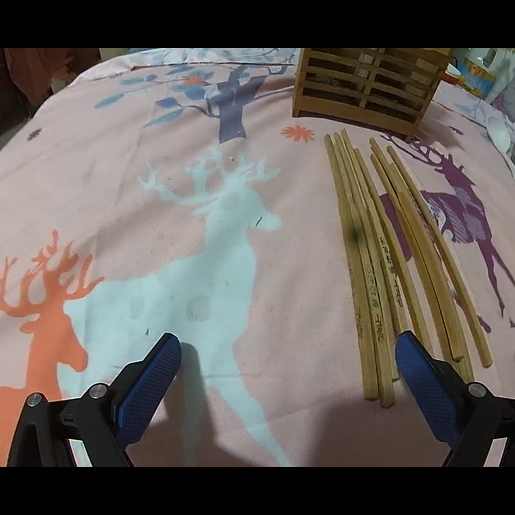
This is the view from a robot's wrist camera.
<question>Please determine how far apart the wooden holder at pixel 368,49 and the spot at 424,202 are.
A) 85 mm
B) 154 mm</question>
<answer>B</answer>
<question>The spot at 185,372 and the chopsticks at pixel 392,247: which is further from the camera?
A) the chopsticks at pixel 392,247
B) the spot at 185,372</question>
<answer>A</answer>
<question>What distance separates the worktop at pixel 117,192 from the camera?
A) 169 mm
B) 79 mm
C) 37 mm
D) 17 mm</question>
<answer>A</answer>
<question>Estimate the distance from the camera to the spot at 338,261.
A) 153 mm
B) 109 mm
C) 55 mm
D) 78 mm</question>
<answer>A</answer>
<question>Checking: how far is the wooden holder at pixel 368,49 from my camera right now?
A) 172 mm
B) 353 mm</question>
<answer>A</answer>
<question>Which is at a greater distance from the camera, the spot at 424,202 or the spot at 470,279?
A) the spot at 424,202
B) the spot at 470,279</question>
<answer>A</answer>
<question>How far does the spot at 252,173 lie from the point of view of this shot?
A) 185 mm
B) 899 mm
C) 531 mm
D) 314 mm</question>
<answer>A</answer>
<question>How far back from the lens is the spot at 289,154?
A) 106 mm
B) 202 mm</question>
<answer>B</answer>
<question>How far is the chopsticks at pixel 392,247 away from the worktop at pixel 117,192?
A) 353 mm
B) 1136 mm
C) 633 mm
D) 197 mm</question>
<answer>D</answer>
